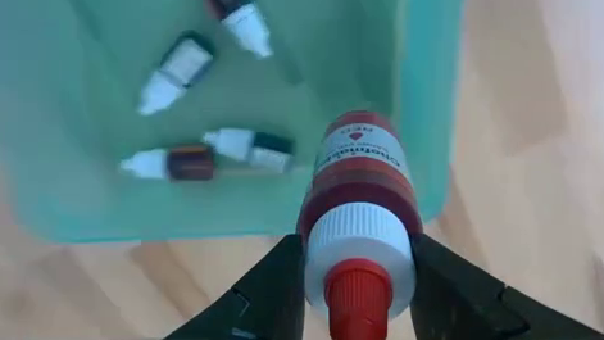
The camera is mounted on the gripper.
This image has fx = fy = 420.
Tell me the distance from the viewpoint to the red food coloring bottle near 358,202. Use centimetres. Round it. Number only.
10

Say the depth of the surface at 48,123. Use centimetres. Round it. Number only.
24

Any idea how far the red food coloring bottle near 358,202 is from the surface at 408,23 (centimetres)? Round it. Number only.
15

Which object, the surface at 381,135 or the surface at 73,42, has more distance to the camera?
surface at 73,42

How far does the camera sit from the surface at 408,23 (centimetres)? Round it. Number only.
22

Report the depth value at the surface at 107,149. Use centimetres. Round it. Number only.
24

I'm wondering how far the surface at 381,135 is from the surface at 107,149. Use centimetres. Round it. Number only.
17

